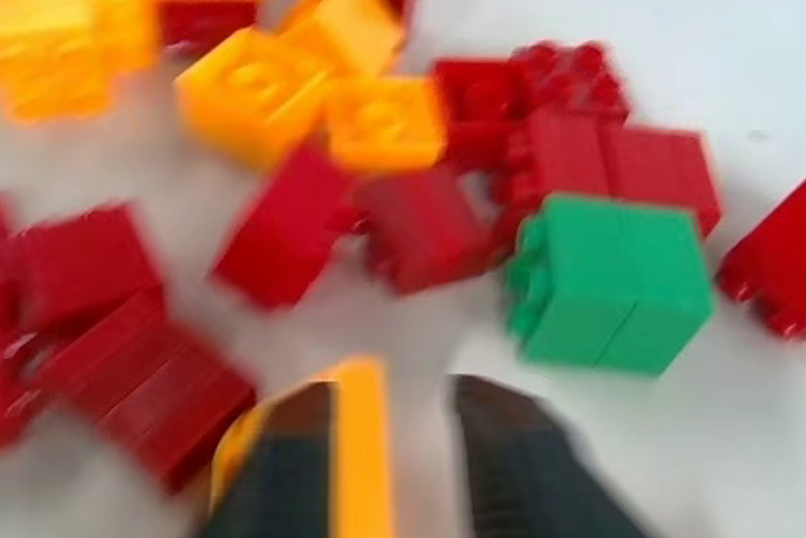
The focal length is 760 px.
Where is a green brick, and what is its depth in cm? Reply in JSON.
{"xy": [671, 310], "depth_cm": 16.6}
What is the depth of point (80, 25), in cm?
19.4
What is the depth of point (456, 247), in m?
0.185
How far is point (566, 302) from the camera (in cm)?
16.6
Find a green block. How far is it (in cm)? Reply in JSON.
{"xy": [570, 275], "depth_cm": 16.6}
